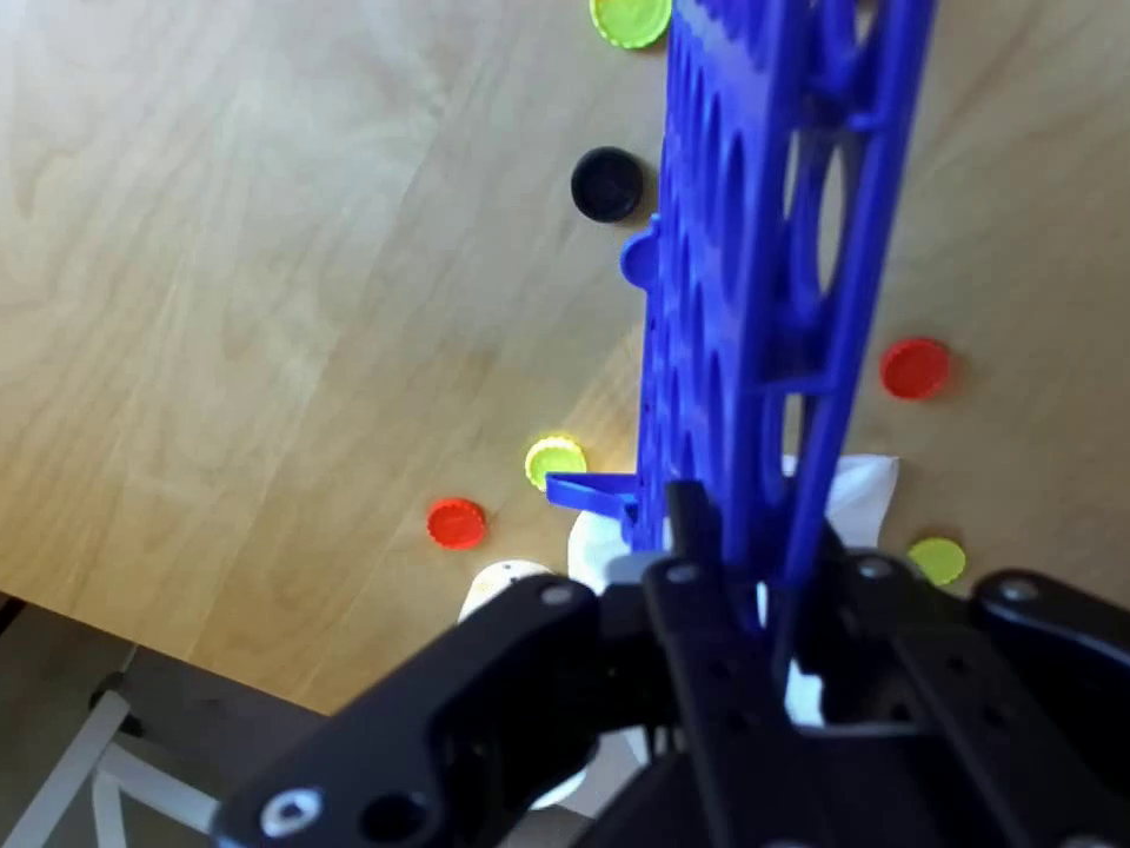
**Question:** Jaw opening for the red disc at [914, 363]? Tell me briefly.
**Answer:** Around 0.03 m across.

